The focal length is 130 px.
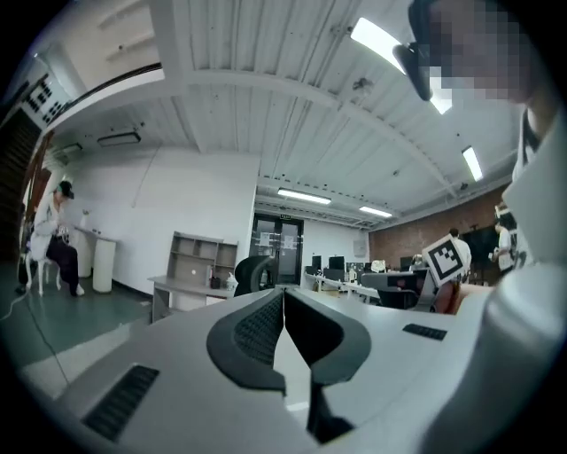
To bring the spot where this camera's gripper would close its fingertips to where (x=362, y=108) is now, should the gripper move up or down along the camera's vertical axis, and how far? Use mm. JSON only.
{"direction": "up", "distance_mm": 1462}

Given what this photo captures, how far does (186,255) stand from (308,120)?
2.473 meters

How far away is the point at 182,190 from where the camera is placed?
1748 millimetres

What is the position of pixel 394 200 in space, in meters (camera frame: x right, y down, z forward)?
(3.353, -0.671, 3.255)

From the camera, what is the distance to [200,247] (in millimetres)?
1631

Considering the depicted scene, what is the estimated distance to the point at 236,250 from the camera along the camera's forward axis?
1.647 m

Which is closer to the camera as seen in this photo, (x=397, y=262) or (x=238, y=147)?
(x=238, y=147)

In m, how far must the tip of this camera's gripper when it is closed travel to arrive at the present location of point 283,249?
4.613

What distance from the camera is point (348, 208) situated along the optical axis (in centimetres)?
405.3

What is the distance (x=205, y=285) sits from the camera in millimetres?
1408

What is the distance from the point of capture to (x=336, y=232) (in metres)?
5.013

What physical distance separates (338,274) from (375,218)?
3005 mm

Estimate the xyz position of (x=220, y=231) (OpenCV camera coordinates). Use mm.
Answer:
(-851, 117, 1745)

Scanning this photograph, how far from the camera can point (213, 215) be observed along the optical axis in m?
1.778

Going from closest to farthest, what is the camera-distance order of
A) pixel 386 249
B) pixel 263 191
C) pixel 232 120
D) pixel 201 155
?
pixel 232 120 < pixel 201 155 < pixel 263 191 < pixel 386 249

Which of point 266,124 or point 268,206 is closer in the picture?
point 266,124

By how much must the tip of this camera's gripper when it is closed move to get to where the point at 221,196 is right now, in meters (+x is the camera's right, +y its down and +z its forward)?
(-0.914, -0.456, 1.762)

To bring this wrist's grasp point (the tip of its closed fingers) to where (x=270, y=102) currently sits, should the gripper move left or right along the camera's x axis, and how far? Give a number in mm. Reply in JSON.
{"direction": "left", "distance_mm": 146}

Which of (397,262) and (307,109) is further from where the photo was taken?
(397,262)

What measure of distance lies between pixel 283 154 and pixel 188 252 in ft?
7.108

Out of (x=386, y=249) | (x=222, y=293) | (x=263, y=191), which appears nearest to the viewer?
(x=222, y=293)

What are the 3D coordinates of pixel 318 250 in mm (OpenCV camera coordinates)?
(1323, 981, 4678)

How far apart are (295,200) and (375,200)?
2.379 metres

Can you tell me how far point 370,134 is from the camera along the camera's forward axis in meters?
1.560

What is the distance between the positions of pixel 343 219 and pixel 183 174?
5006 mm

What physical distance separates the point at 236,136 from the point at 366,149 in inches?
83.82

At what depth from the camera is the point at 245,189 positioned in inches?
78.48
